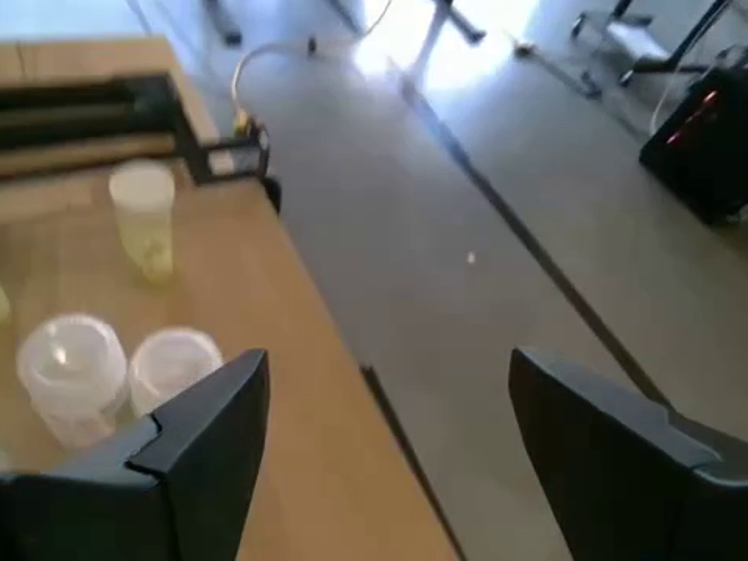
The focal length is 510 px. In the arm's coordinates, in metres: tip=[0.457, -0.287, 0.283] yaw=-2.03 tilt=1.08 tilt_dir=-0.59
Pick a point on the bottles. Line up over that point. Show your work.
Bottles: at (72, 374)
Where the gripper would land: (296, 530)
Offset right in the image ≈ -0.088 m
Offset up in the image ≈ 0.026 m
Image right, in the arm's axes = (cos(yaw), sin(yaw)) = (cos(-2.03), sin(-2.03)) = (-0.443, -0.896)
Image up, in the arm's axes = (-sin(yaw), cos(yaw)) = (0.896, -0.443)
Move = offset right × image right + offset up × image up = -0.088 × (-0.443, -0.896) + 0.026 × (0.896, -0.443) = (0.062, 0.067) m
New position = tip + move = (0.457, -0.287) + (0.062, 0.067) = (0.519, -0.220) m
Distance to move = √(0.062² + 0.067²) = 0.091 m
Lined up already (within 0.02 m)? 0.091 ≥ 0.02, so no
